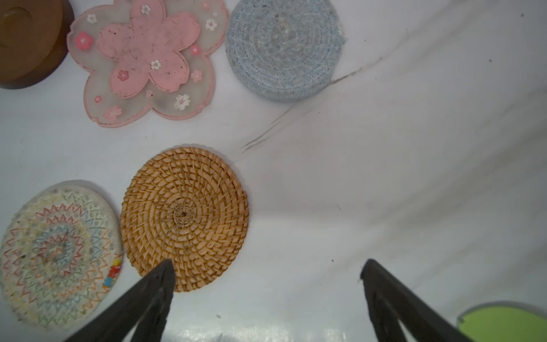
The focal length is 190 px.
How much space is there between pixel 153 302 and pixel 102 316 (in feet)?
0.063

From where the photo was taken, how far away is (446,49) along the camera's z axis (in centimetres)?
16.5

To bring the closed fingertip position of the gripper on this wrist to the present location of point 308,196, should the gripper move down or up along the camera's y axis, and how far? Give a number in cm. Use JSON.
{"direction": "up", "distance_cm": 2.4}

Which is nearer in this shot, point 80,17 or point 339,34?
point 339,34

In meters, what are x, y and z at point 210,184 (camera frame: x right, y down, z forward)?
(-0.046, 0.017, 0.159)

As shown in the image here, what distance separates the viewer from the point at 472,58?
0.163 metres

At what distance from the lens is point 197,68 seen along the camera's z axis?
17.3cm

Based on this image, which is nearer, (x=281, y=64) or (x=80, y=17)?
(x=281, y=64)

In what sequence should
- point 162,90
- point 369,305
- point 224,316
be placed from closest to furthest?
point 369,305
point 224,316
point 162,90

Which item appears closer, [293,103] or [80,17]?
[293,103]

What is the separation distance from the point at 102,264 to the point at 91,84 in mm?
152

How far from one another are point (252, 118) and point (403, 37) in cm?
15.0

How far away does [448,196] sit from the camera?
15.1 cm

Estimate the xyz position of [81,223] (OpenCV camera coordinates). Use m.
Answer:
(-0.158, 0.050, 0.164)

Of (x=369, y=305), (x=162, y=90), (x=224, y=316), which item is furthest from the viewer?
(x=162, y=90)

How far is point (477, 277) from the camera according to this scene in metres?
0.144

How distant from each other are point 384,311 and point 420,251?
0.097 m

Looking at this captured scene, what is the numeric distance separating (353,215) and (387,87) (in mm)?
106

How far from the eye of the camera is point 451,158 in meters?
0.155

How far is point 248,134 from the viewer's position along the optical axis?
0.165 metres

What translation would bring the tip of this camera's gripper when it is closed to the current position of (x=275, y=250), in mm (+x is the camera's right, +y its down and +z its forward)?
(9, 16, 60)

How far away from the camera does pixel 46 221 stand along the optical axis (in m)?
0.166

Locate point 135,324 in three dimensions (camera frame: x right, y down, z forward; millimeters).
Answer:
(-47, 55, 69)

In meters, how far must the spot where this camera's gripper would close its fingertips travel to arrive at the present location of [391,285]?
0.054

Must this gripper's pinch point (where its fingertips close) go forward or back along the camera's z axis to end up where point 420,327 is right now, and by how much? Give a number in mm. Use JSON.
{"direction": "back", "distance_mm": 34}

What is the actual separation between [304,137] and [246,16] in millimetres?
116

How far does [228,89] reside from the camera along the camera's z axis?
171 mm
